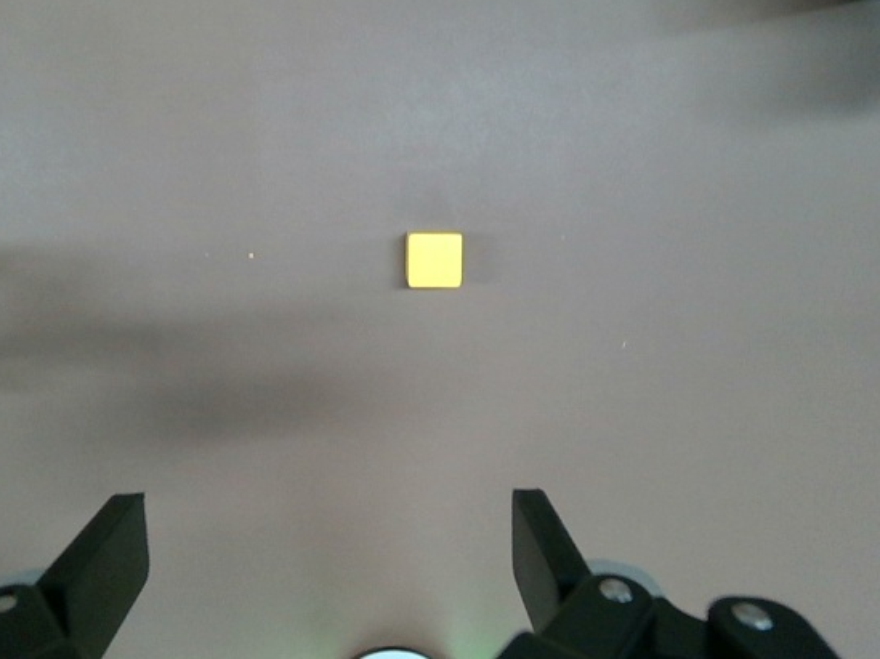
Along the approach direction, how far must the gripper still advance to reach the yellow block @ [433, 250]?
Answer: The yellow block @ [433, 250]: 43.1 cm.
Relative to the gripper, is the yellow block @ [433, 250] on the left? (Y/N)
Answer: N
